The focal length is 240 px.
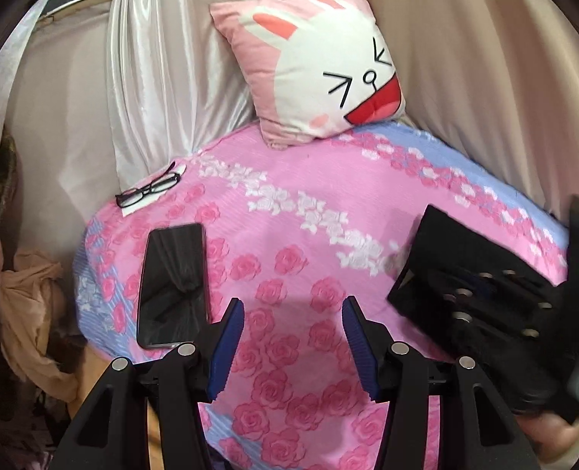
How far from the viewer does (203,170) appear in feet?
1.275

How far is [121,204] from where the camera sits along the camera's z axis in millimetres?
338

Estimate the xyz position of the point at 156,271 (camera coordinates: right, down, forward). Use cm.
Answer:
(-14.5, 3.9, 22.9)

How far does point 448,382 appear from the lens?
57 mm

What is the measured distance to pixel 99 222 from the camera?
1.027 feet

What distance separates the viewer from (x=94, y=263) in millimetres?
257

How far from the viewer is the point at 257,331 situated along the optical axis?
20.2 centimetres

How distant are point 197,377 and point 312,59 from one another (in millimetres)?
445

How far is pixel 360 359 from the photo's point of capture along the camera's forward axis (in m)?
0.084

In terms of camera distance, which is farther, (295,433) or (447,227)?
(447,227)

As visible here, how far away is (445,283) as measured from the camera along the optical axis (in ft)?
0.620

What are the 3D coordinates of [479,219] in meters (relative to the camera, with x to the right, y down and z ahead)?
(0.321, -0.030, 0.306)

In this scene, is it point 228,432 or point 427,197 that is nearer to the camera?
point 228,432

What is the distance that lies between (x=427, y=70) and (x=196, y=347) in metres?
0.595

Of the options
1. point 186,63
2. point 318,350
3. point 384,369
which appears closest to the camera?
point 384,369

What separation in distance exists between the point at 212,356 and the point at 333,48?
0.464 meters

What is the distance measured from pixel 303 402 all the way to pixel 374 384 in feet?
0.421

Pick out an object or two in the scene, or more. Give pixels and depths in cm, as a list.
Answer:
- bedsheet (293, 225): 29.1 cm
- dark phone (174, 282): 22.2 cm
- pink rabbit pillow (316, 64): 33.4 cm
